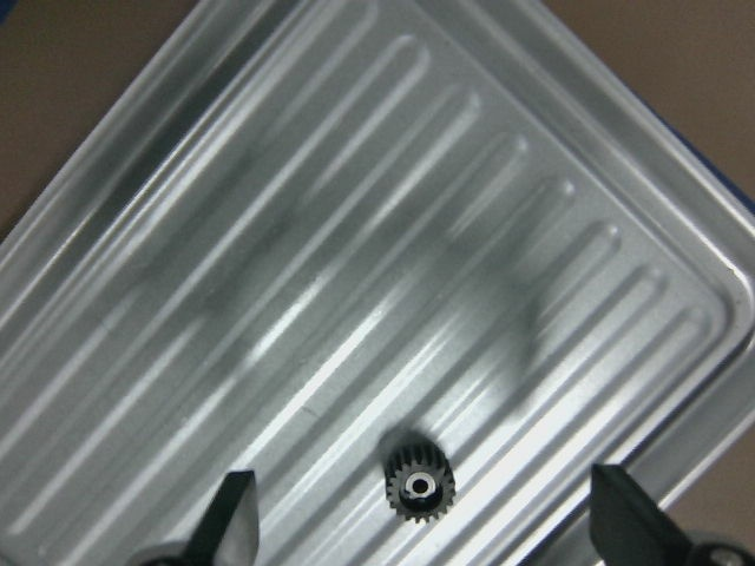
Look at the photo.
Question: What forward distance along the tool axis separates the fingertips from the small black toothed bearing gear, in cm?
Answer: 0.7 cm

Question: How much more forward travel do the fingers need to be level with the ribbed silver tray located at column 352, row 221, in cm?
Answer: 1.0 cm

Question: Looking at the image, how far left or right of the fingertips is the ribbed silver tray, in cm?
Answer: Left: 2.0 cm

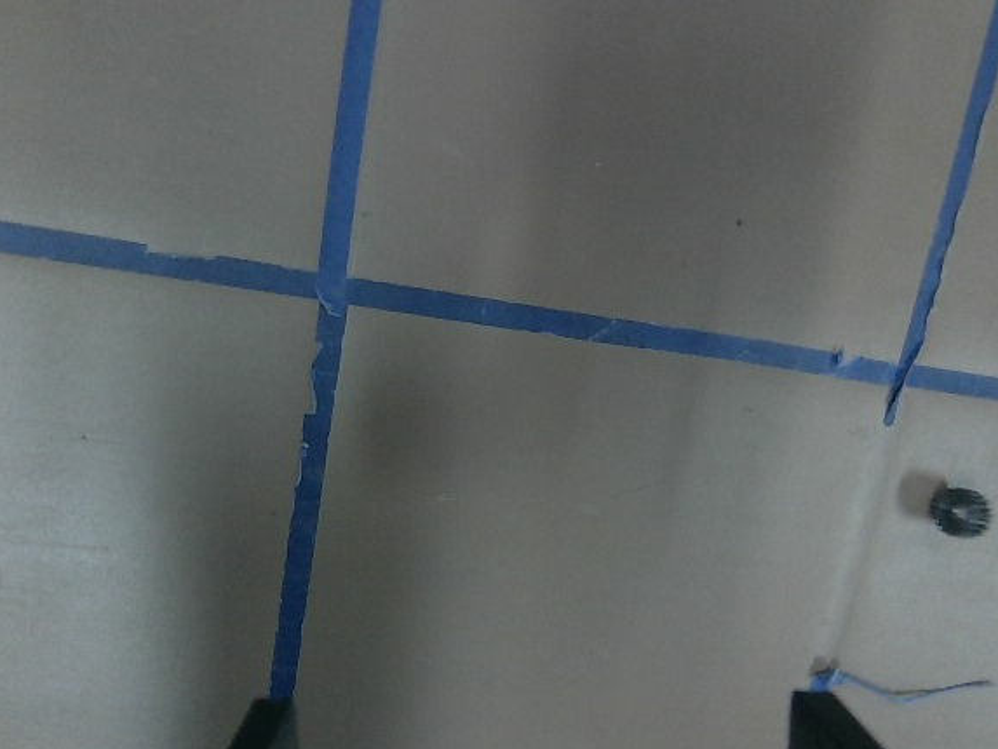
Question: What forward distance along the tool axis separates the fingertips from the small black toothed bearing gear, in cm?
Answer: 20.4 cm

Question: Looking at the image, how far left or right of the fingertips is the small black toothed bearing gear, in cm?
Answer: Right: 20.7 cm

